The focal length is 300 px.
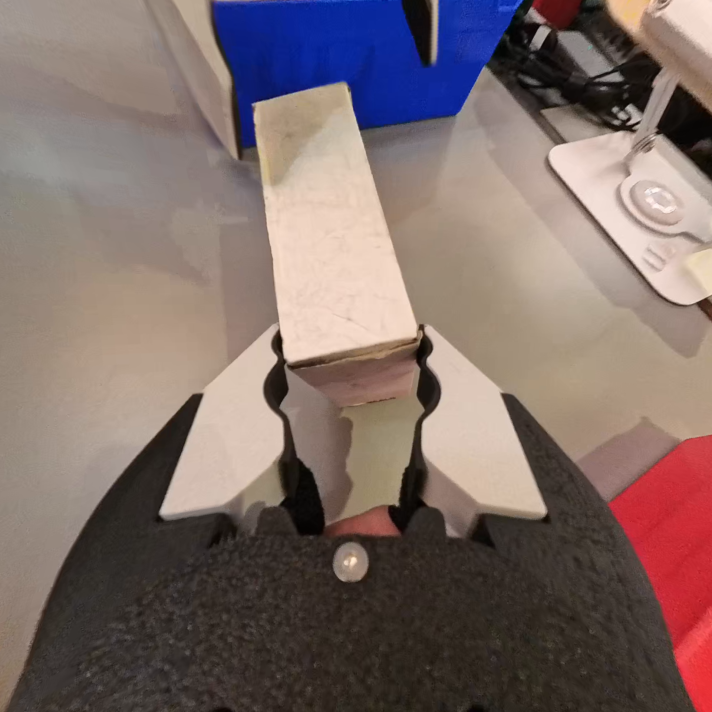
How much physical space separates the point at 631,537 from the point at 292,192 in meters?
0.255

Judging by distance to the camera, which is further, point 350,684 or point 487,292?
point 487,292

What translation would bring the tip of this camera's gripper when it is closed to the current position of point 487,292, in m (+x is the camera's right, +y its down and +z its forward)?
(0.119, -0.042, 0.117)

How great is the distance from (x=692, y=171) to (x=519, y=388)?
419 mm

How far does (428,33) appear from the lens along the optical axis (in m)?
0.135

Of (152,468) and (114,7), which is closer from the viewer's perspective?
(152,468)

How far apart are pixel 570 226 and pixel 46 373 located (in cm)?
46.8

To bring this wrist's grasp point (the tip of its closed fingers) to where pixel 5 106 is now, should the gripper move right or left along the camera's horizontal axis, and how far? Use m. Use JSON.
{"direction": "left", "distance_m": 0.307}

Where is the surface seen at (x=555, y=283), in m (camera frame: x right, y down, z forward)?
(0.189, -0.068, 0.284)

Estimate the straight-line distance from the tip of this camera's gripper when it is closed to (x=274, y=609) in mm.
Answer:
121

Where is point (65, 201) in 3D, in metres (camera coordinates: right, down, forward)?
(-0.232, -0.124, 0.239)

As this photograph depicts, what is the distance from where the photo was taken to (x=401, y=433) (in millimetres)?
213

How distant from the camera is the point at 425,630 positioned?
0.139 ft

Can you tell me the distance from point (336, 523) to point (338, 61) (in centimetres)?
35.5

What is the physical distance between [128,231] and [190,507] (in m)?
0.265

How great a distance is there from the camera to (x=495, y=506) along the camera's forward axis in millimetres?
62

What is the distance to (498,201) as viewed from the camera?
313 mm

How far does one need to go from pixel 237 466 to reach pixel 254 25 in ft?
0.945

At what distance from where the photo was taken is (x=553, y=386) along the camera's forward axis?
0.245m

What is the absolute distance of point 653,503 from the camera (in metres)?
0.185

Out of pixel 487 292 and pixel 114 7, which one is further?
pixel 114 7

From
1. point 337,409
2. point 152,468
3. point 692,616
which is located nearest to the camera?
point 152,468

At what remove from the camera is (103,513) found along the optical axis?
0.060 m

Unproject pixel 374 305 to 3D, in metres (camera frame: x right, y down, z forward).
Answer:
(0.007, -0.020, 0.117)

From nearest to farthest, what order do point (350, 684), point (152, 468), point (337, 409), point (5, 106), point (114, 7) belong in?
1. point (350, 684)
2. point (152, 468)
3. point (337, 409)
4. point (5, 106)
5. point (114, 7)

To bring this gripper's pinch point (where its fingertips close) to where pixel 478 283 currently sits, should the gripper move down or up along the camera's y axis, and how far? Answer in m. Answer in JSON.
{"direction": "up", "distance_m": 0.051}

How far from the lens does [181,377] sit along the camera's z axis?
0.205m
